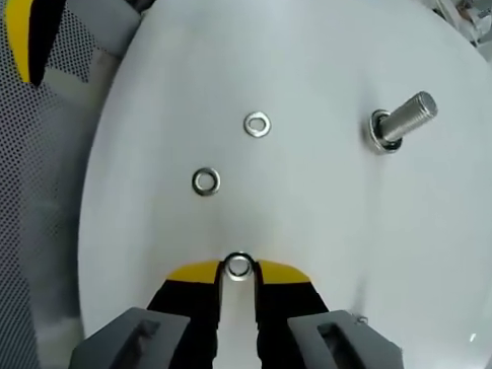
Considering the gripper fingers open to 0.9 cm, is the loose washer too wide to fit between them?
yep
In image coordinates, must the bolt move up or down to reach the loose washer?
down
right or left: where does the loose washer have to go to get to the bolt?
right
